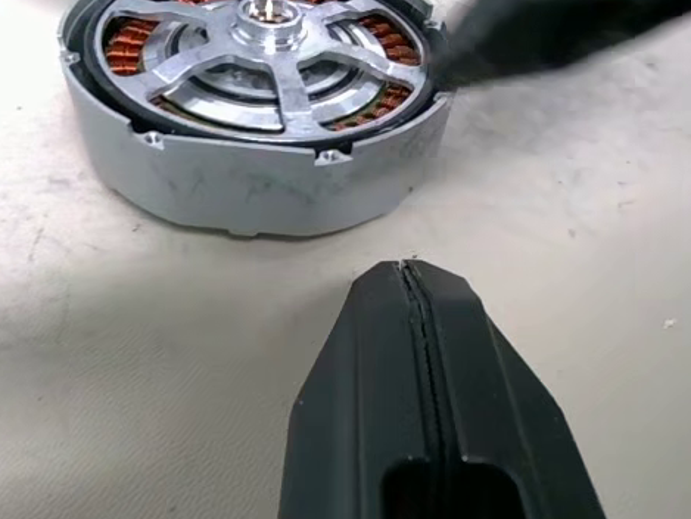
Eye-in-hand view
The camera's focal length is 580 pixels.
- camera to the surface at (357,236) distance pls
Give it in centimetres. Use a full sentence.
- The distance between the lens and the surface at (357,236) is 13.1 centimeters.
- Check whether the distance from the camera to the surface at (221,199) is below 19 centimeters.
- yes
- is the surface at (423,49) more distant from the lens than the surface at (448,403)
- yes
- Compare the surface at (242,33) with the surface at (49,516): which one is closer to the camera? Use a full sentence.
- Checking the surface at (242,33) against the surface at (49,516), the one with less depth is the surface at (49,516).
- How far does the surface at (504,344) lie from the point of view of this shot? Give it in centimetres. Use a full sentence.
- The distance between the lens and the surface at (504,344) is 7.2 centimeters.
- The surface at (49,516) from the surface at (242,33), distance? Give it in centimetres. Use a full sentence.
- From the surface at (49,516) to the surface at (242,33) it is 10.5 centimeters.
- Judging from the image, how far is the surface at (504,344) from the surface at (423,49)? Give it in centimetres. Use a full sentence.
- The real-world distance between the surface at (504,344) and the surface at (423,49) is approximately 9.7 centimeters.
